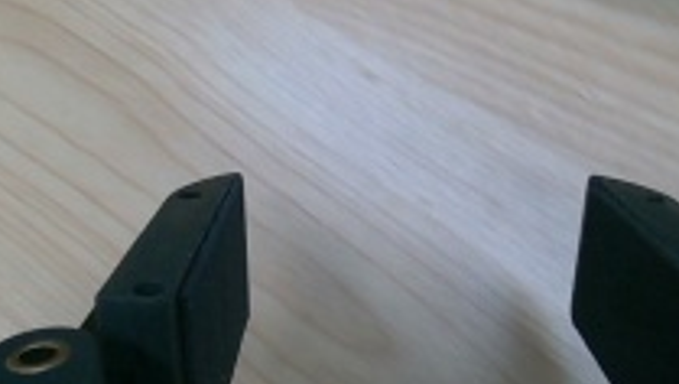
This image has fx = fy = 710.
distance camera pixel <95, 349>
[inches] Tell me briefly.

Roughly 2.5 inches from the viewpoint.

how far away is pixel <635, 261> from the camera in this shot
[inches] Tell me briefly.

3.2 inches from the camera.

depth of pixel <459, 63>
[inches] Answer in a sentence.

It's about 5.4 inches away.

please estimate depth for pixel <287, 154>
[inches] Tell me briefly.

Depth: 5.1 inches.

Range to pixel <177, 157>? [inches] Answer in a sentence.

That's 5.2 inches.

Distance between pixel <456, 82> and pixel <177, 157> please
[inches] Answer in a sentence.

They're about 2.1 inches apart.

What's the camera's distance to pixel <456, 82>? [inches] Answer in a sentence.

The camera is 5.3 inches from pixel <456, 82>.

